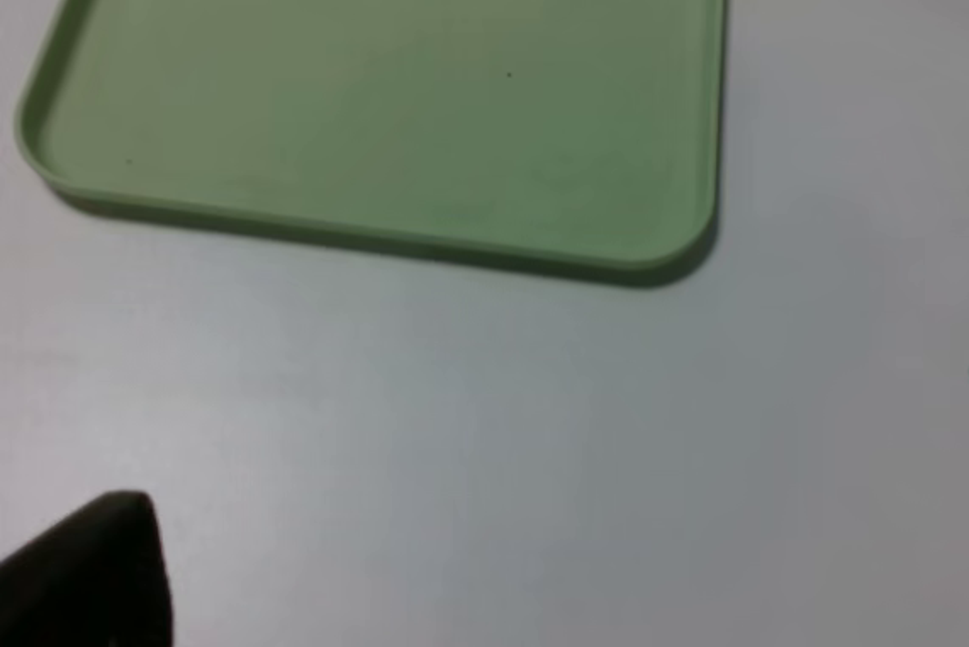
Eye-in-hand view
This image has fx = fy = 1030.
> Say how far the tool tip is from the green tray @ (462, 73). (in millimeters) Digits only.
296
